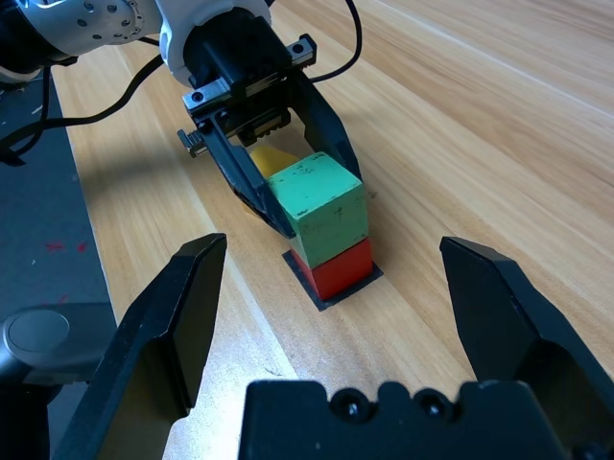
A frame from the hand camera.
the depth at the red block near (336, 273)? (Unit: inches) Answer in JSON.
Answer: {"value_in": 9.5}
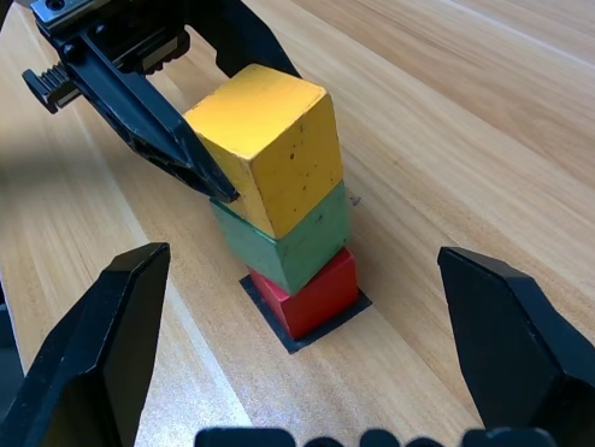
the depth at the small matte yellow cube near (267, 140)? (Unit: inches) Answer in JSON.
Answer: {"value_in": 6.4}
